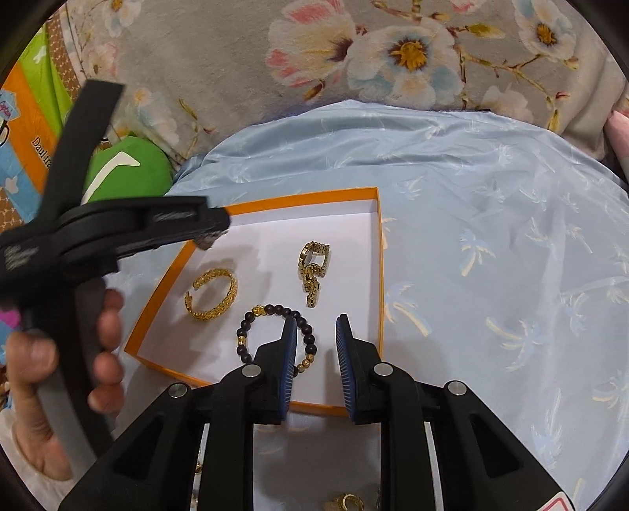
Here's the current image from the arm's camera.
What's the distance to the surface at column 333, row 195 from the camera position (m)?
about 0.250 metres
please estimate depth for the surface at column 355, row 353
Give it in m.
about 0.089 metres
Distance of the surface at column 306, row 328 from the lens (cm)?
about 17.0 centimetres
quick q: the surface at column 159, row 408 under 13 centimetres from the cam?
yes
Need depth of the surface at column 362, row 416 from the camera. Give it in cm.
about 6.5 centimetres
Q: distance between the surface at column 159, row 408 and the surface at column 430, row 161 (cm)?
about 37.4 centimetres
